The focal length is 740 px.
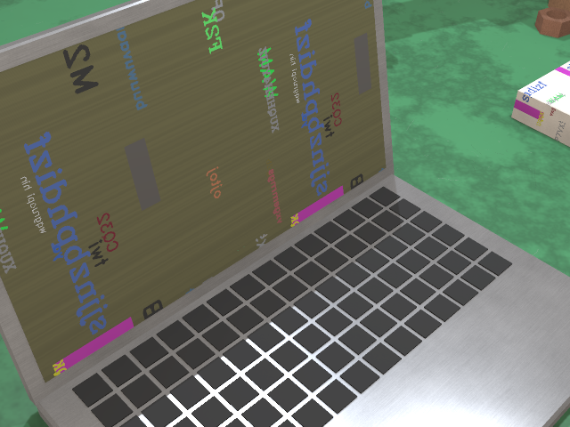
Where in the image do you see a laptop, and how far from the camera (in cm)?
(249, 235), 47.4 cm

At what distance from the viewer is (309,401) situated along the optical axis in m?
0.403

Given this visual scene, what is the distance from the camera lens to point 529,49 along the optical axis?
73.7 cm

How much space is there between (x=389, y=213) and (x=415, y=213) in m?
0.019

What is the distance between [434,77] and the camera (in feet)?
2.272

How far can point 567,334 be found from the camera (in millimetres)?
442

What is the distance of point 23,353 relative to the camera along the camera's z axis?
1.267ft

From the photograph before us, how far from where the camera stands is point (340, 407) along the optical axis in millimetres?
400

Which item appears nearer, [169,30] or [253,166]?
[169,30]

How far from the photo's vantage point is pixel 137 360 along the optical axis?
0.423 metres

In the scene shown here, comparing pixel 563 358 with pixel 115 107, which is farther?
pixel 563 358

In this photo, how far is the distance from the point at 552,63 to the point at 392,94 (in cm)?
17.3

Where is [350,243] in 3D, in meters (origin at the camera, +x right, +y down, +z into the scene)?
(0.044, 0.020, 0.499)

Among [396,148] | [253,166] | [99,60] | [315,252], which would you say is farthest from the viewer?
[396,148]

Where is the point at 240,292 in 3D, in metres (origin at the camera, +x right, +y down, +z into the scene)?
(-0.028, 0.049, 0.464)

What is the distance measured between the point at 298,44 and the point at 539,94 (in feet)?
0.861

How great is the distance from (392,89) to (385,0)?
0.620 ft

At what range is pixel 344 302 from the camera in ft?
1.502
